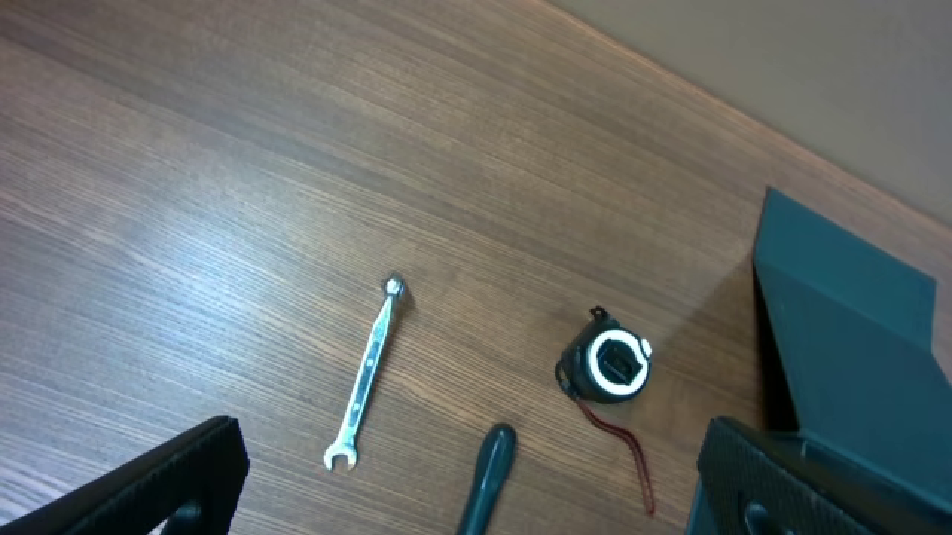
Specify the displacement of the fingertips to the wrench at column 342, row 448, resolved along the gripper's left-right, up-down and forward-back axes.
left 8.4cm, down 16.3cm, forward 15.2cm
